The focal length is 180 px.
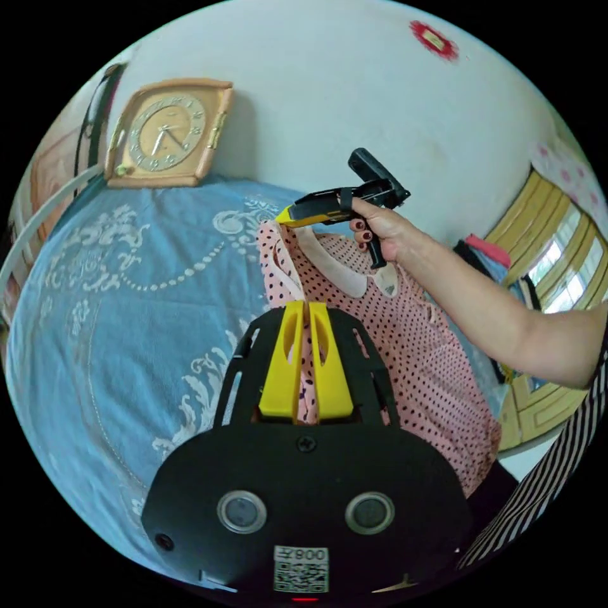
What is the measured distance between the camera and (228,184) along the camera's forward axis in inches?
17.30

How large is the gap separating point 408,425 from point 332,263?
0.33 m

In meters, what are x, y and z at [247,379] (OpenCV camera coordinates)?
(-0.026, 0.030, 0.072)

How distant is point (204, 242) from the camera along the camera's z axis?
11.01 inches

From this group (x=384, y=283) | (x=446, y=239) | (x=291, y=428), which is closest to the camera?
(x=291, y=428)

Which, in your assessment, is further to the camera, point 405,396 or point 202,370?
point 405,396

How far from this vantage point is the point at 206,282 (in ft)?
0.78

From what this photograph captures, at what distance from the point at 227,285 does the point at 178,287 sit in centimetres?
7.3

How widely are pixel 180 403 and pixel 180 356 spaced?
52 mm

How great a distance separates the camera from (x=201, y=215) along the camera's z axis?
0.32 metres

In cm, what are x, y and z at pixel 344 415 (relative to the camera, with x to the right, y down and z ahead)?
(1.5, 4.1, 6.1)

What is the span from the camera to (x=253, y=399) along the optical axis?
0.211 ft

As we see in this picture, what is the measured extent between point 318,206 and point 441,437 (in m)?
0.41

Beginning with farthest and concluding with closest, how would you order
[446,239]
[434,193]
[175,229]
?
[446,239], [434,193], [175,229]

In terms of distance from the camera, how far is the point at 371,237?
213 mm

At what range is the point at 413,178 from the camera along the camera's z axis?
60.7 cm

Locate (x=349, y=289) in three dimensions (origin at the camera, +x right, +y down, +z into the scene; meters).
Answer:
(0.086, -0.040, 0.345)

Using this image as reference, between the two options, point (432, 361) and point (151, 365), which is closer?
point (151, 365)

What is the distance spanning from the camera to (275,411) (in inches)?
2.40

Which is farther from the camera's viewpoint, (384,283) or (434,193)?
(434,193)

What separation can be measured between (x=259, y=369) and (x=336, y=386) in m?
0.04

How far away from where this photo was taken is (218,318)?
0.704 feet

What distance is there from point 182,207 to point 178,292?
257 mm
